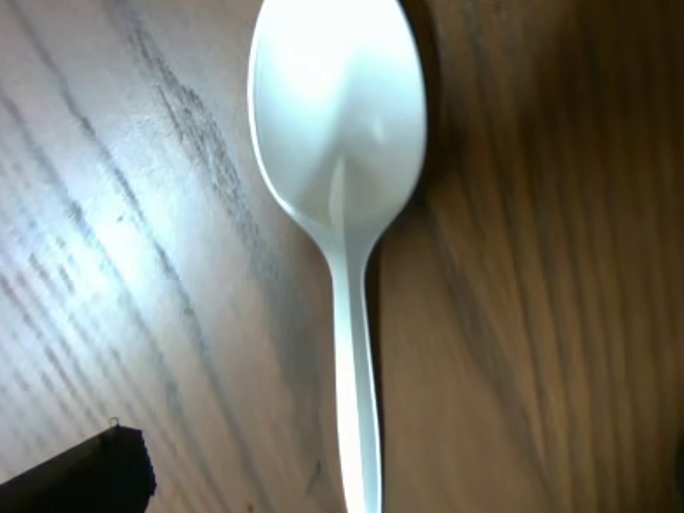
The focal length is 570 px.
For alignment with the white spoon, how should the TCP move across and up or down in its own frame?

left: 2 centimeters and up: 6 centimeters

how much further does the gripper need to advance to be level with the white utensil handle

6 centimeters

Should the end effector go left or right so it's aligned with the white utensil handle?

left

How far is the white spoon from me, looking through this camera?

13 centimeters

